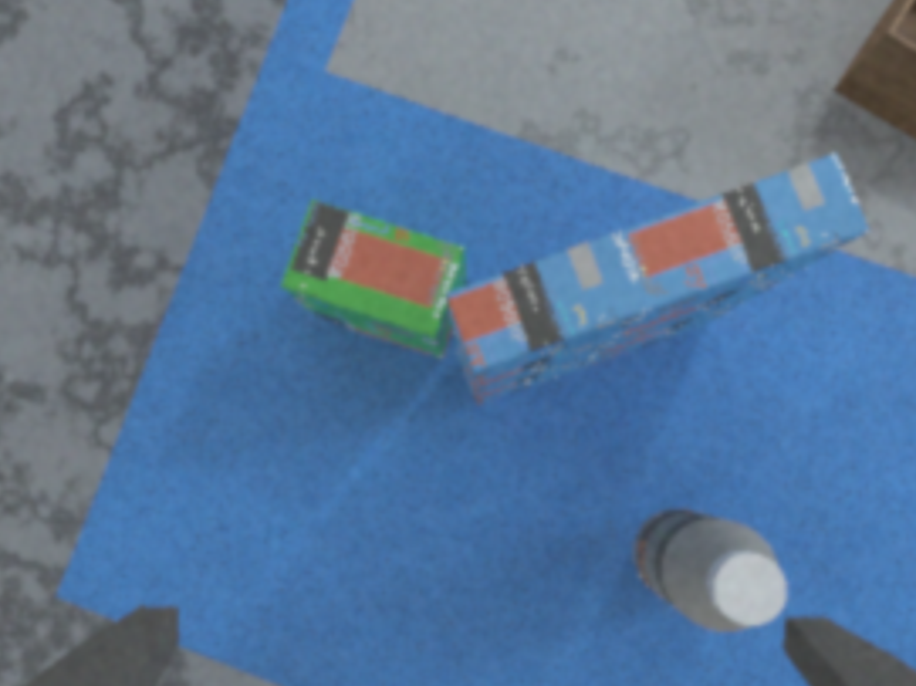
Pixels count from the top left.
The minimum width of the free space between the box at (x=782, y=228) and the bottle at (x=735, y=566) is 3.7 inches.
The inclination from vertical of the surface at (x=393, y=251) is 90 degrees.
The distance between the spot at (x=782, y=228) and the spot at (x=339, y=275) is 8.4 inches.
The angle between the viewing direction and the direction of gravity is 7 degrees.
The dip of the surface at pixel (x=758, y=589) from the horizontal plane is 0 degrees.
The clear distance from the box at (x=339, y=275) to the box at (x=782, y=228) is 0.4 inches.
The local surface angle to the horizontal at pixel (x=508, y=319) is 0 degrees.
